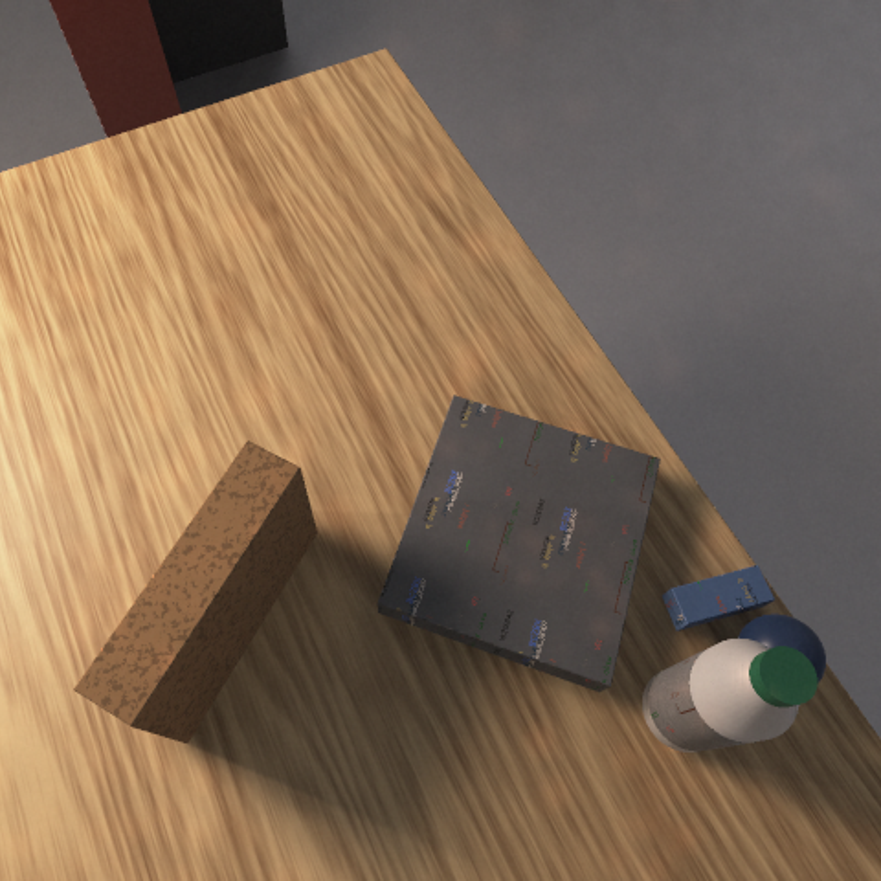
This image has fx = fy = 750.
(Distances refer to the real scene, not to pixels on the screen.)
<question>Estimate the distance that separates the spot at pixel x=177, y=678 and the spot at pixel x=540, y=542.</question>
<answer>approx. 27.5 cm</answer>
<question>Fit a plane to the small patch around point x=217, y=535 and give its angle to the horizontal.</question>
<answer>approx. 0 degrees</answer>
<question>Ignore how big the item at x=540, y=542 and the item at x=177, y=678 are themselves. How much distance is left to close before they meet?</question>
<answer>approx. 6.7 cm</answer>
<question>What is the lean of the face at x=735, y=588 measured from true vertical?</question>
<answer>approx. 90 degrees</answer>
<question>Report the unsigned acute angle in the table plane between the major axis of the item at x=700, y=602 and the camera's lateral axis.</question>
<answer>approx. 17 degrees</answer>
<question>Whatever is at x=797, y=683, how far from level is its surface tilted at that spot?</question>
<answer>approx. 0 degrees</answer>
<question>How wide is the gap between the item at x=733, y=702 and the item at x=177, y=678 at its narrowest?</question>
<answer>approx. 27.1 cm</answer>
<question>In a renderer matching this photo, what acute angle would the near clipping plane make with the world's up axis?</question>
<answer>approx. 64 degrees</answer>
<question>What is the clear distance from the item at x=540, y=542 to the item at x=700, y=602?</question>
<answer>approx. 2.9 cm</answer>
